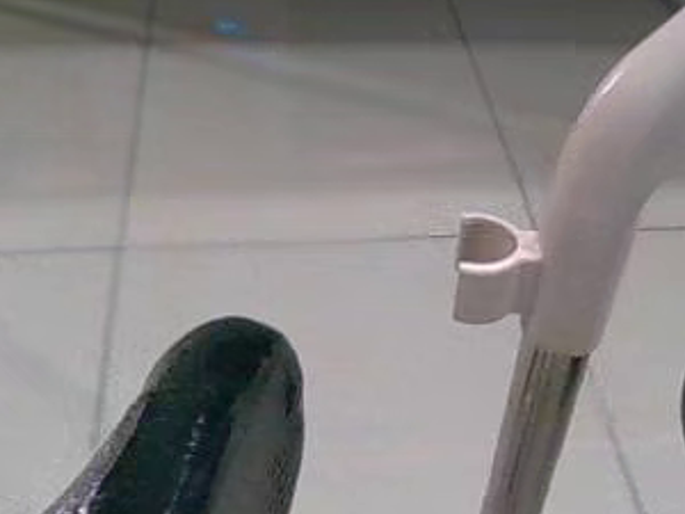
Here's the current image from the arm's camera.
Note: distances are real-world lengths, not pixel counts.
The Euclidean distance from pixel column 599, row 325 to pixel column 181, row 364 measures 0.11 m.
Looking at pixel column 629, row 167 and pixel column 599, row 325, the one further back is pixel column 599, row 325.
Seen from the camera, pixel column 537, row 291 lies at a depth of 0.18 m.
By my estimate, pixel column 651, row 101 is 0.15 m from the camera.
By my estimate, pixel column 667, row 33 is 0.15 m from the camera.
